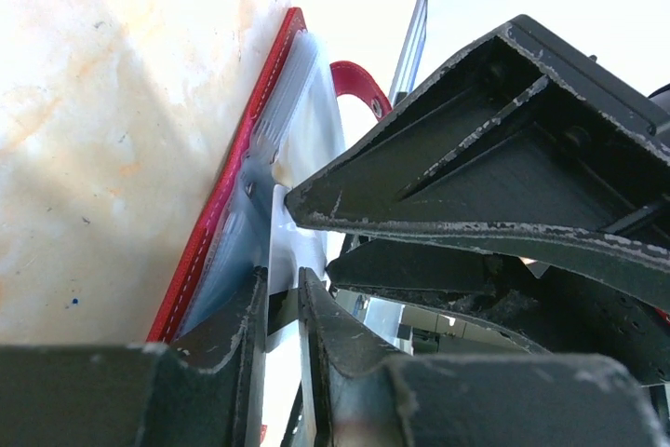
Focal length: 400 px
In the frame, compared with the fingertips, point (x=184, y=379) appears lower.
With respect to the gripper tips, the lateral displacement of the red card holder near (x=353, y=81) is 3.5 cm to the right.
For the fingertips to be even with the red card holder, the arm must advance 9.9 cm.
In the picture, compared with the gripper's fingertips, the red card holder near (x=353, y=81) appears higher.
